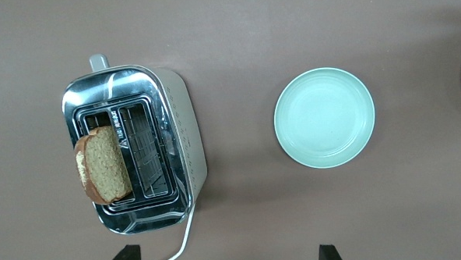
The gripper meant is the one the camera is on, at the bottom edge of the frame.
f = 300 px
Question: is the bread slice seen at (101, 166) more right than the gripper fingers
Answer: No.

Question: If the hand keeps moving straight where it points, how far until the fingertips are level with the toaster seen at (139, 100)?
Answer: 10.6 in.

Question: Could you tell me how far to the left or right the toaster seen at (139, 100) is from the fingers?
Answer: 5.7 in left.

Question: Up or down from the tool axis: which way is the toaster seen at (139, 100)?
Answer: Up.

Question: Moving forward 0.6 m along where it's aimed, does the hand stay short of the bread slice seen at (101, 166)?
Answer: No.

